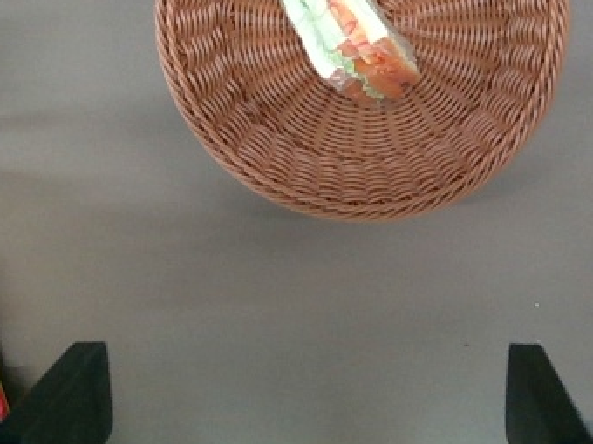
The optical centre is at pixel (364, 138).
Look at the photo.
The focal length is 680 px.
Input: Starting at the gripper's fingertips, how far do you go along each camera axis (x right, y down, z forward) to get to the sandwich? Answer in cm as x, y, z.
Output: [-0.3, -13.3, 25.8]
